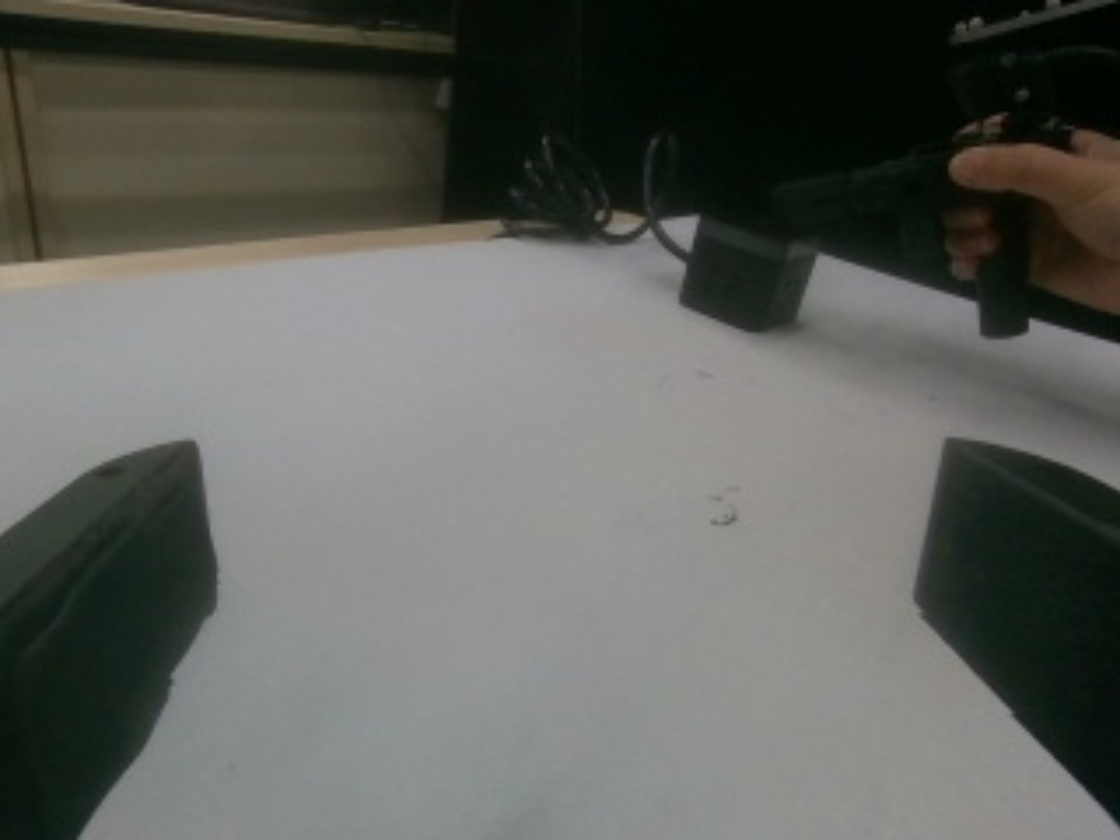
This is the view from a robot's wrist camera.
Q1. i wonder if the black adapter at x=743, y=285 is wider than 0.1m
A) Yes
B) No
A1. B) No

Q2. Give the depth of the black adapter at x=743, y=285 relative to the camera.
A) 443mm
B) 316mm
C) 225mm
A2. A) 443mm

